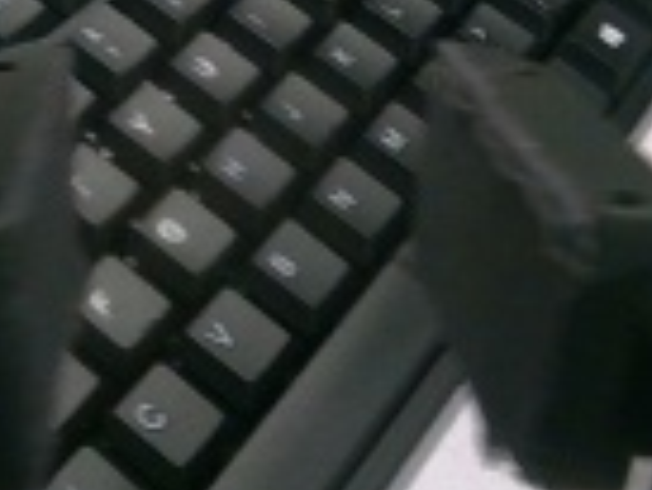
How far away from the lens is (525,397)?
90 mm

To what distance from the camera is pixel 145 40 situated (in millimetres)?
200

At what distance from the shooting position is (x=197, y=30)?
0.211 meters

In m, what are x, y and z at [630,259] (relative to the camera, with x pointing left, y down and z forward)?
(-0.023, 0.001, 0.085)

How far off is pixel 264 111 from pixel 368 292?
0.136 ft

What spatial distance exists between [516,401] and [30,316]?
0.137ft

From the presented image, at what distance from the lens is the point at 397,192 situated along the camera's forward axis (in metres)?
0.202

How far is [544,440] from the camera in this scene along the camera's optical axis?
0.089m

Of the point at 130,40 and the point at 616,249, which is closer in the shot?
the point at 616,249

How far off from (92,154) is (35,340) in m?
0.107

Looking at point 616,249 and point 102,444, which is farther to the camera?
point 102,444

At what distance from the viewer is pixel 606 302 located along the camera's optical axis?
3.35 inches

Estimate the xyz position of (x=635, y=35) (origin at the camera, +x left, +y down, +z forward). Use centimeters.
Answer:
(-6.7, -4.7, 24.0)

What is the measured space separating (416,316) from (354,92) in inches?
1.93

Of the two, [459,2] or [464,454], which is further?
[459,2]

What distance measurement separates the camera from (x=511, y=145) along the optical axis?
0.306 ft

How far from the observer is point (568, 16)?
24.2cm
